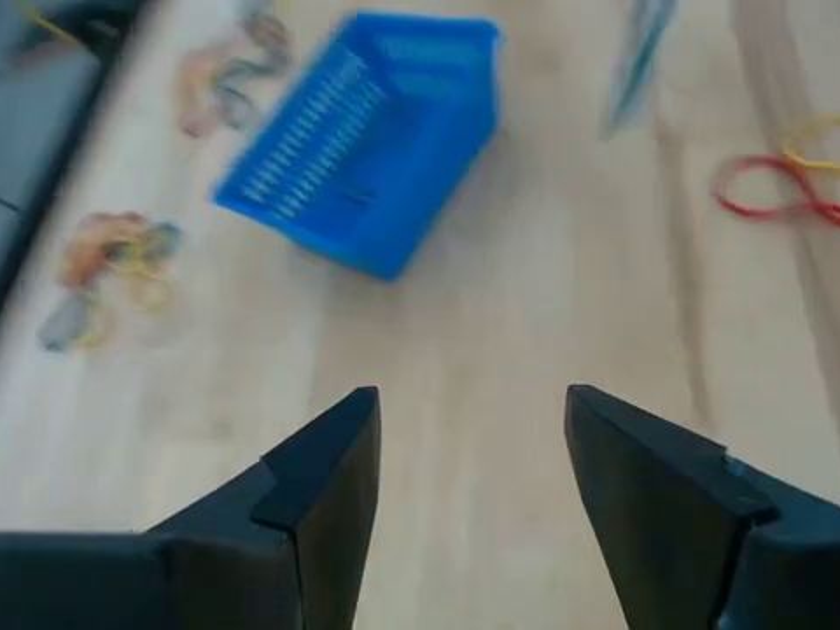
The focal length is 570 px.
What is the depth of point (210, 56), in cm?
51.4
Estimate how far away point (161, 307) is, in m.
0.382
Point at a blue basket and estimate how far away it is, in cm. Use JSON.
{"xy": [349, 172], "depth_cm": 36.2}
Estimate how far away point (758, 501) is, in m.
0.063
